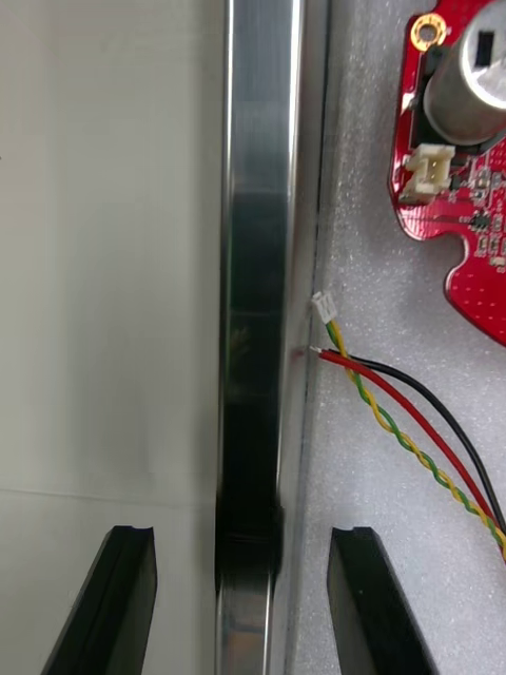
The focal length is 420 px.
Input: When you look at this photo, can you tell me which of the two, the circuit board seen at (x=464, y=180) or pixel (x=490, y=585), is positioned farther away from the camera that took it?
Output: pixel (x=490, y=585)
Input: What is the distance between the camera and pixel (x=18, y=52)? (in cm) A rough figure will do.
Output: approx. 9 cm
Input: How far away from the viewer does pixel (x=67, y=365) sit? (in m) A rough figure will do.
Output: approx. 0.11 m
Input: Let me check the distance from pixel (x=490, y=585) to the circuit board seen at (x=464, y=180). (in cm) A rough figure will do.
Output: approx. 10 cm
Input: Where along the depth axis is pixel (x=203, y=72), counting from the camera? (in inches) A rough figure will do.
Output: approx. 3 in
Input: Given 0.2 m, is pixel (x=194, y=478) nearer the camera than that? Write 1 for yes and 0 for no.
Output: 1
